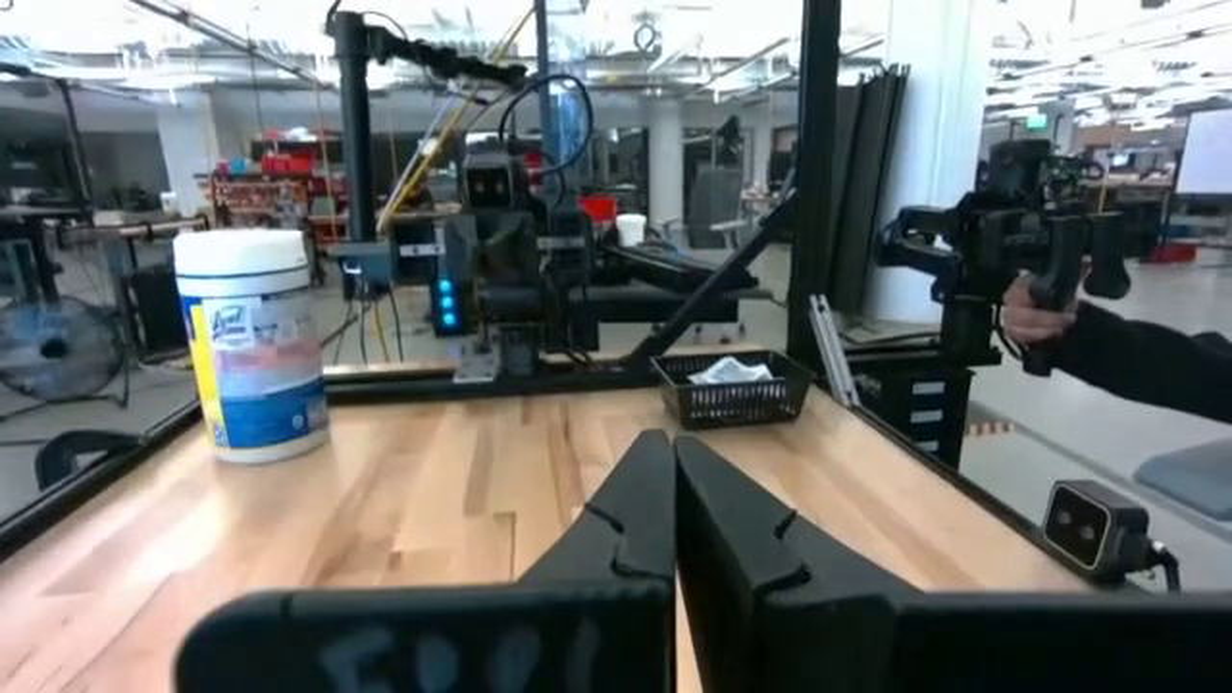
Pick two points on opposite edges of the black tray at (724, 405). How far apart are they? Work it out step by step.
Physical size: about 13.4 cm
Opposite edges: (661, 394), (811, 384)
Size in the image = sqrt((811 - 661)^2 + (394 - 384)^2) = 150 px
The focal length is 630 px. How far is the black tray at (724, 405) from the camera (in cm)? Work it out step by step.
Depth = focal length * physical size / size in the image = 630 * 13.4 / 150 = 56.3 cm
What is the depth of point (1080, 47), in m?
3.537
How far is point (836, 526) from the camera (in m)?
0.389
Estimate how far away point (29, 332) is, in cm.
259.2
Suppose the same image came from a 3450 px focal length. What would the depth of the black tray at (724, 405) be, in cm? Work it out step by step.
Depth = focal length * physical size / size in the image = 3450 * 13.4 / 150 = 308.2 cm
